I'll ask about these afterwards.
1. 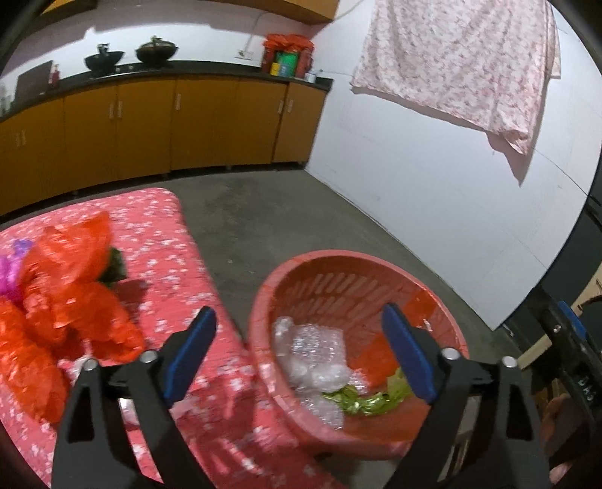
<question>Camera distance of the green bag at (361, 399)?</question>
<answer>0.294 m</answer>
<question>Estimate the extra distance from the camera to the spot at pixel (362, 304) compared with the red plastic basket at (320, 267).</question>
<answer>0.050 m</answer>
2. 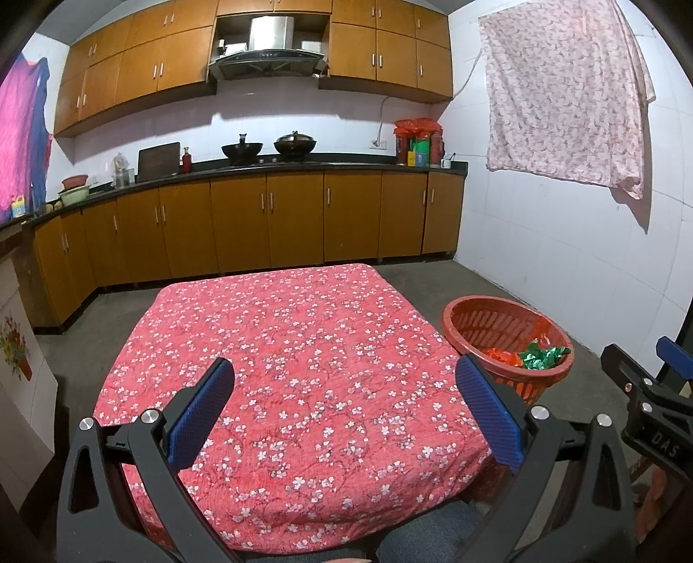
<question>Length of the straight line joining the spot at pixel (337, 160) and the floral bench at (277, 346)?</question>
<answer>2.098 m</answer>
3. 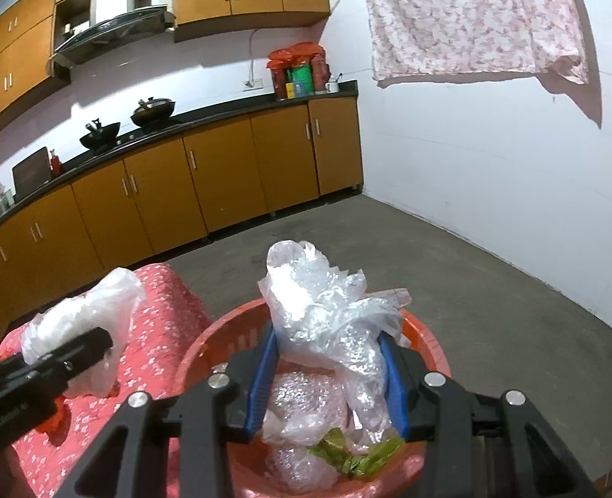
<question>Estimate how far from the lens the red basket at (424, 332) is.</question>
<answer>0.272 m</answer>
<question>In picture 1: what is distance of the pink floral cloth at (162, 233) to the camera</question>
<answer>0.270 m</answer>
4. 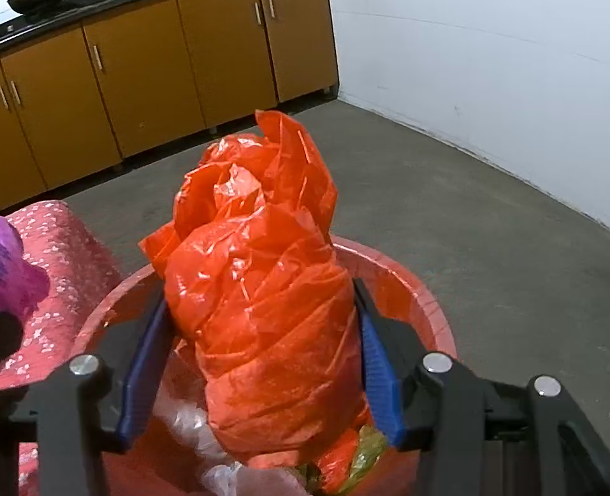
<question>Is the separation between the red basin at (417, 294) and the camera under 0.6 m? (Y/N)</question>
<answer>Y</answer>
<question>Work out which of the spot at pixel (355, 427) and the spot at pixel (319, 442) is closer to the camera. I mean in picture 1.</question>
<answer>The spot at pixel (319, 442)</answer>
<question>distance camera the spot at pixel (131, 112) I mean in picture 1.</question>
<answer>0.927 m</answer>
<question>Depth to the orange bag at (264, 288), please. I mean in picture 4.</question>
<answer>0.094 m</answer>
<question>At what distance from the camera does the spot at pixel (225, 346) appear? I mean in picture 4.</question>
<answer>0.091 m</answer>
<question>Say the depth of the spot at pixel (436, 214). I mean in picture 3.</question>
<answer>1.436 m</answer>
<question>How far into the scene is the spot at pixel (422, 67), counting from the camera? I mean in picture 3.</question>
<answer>1.091 m</answer>
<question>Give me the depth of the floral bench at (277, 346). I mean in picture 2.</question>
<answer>0.363 m</answer>
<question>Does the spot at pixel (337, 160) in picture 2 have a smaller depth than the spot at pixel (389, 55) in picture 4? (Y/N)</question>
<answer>N</answer>
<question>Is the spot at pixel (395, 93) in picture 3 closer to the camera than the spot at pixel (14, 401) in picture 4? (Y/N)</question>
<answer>N</answer>
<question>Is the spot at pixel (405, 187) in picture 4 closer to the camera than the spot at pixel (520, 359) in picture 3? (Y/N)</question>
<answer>N</answer>
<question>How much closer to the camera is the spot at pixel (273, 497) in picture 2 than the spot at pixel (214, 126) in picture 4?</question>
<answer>1.550 m</answer>
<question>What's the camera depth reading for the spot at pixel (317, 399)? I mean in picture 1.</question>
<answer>0.278 m</answer>
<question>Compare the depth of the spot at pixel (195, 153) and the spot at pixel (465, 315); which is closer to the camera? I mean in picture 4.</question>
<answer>The spot at pixel (465, 315)</answer>
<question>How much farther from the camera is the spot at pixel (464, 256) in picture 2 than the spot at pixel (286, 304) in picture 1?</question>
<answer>1.804 m</answer>
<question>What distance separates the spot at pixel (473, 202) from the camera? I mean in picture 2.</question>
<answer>1.898 m</answer>
